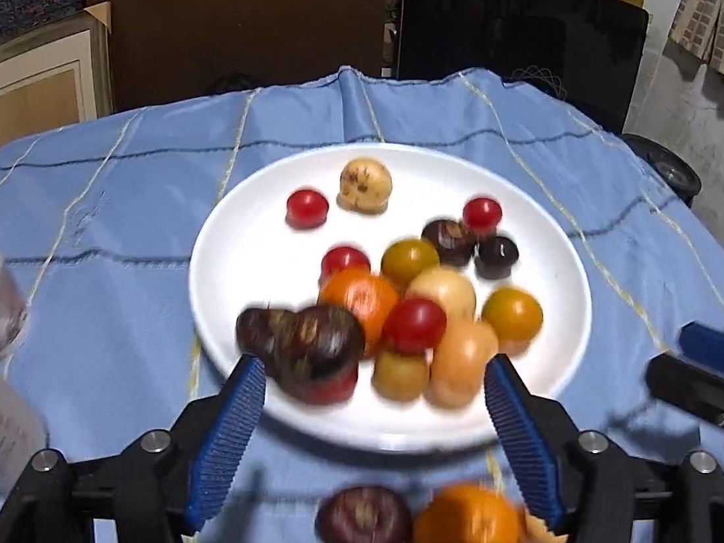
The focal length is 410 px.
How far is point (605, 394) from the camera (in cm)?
22.2
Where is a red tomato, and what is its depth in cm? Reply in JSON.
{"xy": [414, 325], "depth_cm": 18.9}
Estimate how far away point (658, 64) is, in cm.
117.3
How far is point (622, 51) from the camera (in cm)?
116.3
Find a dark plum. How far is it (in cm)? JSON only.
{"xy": [497, 256], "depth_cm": 26.5}
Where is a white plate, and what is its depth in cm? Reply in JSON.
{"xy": [222, 248], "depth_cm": 25.1}
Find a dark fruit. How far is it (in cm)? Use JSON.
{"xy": [363, 522], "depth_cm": 14.9}
